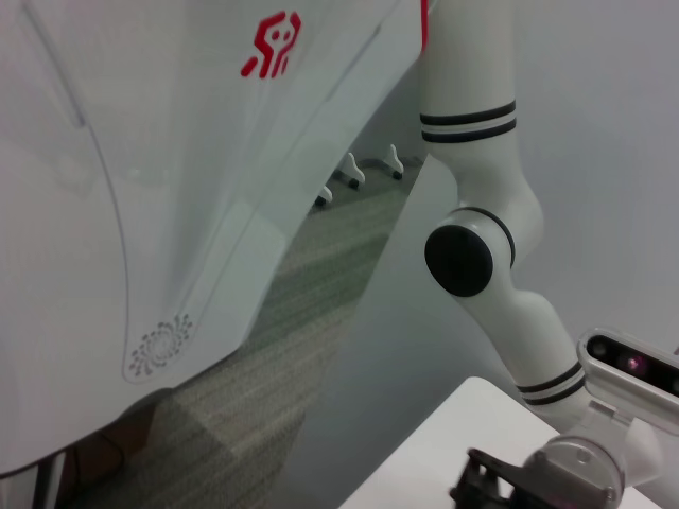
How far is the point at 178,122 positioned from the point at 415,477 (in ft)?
1.85

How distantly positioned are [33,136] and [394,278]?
0.78 m

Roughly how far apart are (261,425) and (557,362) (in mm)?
1288

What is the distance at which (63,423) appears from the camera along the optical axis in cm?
32.3

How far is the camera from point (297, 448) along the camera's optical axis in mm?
1201

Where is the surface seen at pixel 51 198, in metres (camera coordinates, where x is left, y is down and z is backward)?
(0.106, -0.021, -0.232)

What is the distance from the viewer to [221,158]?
0.29 m

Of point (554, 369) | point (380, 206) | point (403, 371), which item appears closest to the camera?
point (554, 369)

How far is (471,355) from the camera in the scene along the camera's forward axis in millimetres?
937

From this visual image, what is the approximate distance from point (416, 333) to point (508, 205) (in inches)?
19.44

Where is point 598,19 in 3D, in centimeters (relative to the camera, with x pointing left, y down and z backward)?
(-28.3, -26.6, -72.6)

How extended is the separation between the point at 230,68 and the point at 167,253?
97 mm

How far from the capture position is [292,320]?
6.918 ft

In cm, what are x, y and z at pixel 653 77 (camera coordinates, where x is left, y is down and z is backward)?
(-33.8, -19.7, -71.5)

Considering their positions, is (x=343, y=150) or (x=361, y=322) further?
(x=361, y=322)

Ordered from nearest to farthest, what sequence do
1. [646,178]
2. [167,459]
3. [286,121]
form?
[286,121] < [646,178] < [167,459]

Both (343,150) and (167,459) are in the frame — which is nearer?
(343,150)

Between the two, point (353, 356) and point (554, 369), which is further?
point (353, 356)

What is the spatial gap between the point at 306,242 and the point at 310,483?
4.659 feet

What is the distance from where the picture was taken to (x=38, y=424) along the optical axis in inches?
12.16

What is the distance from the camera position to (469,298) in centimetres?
52.4

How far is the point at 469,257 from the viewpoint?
0.50 metres

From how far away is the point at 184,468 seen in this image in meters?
1.52
